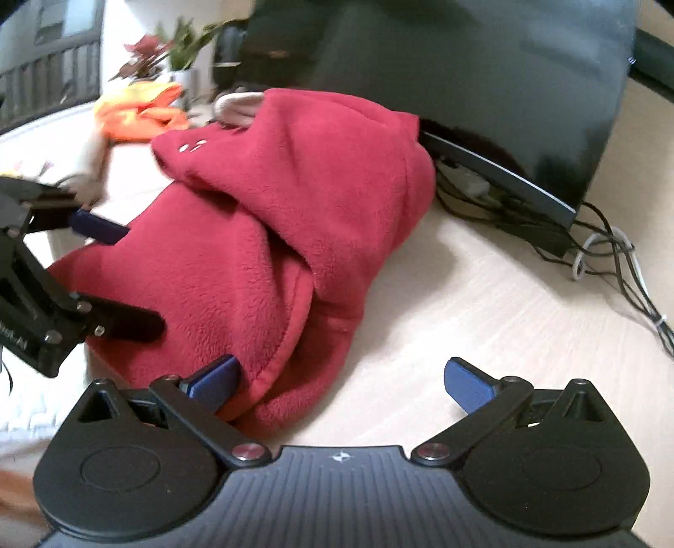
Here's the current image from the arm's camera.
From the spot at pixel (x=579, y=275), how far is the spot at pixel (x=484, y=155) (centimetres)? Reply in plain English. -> Looks like 22.5 cm.
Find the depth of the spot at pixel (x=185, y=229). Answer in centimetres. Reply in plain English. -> Estimated at 17.8 cm.
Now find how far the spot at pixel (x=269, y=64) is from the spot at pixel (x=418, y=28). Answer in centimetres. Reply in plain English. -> About 33.3 cm apart.
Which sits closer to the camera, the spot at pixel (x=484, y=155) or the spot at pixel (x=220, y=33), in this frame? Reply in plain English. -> Should be the spot at pixel (x=484, y=155).
